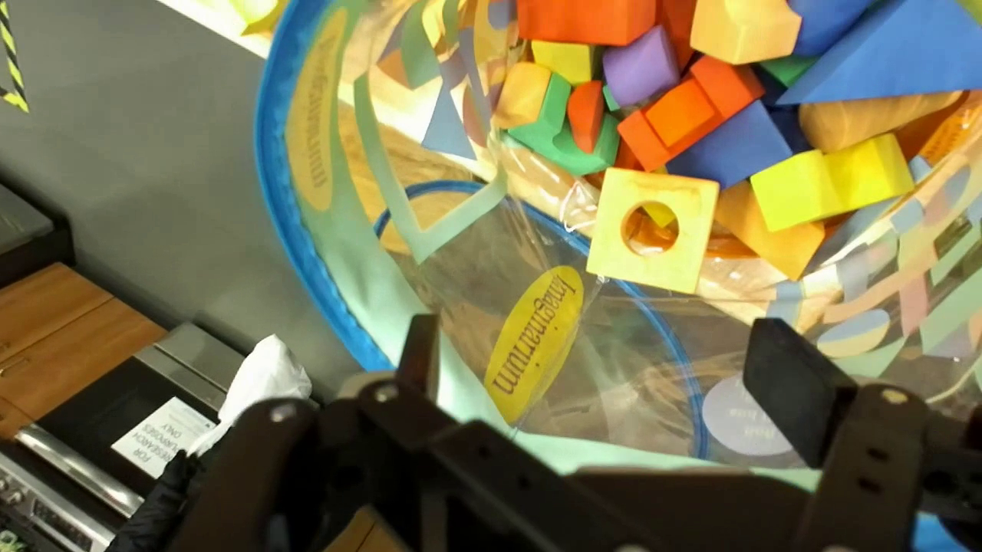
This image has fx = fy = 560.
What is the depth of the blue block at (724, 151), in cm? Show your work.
Physical size ~ 3.6 cm
Edge pixels: (712, 132), (743, 180)
Size in pixels = sqrt((743 - 712)**2 + (180 - 132)**2) = 57 px
Depth = focal length * physical size / size in pixels = 560 * 3.6 / 57 = 35.4 cm
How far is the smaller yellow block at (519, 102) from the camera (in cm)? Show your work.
Physical size ~ 4.4 cm
Edge pixels: (512, 127), (532, 63)
Size in pixels = sqrt((532 - 512)**2 + (127 - 63)**2) = 67 px
Depth = focal length * physical size / size in pixels = 560 * 4.4 / 67 = 36.8 cm
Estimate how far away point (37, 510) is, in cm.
187.9
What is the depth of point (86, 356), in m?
2.275
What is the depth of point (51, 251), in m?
2.566
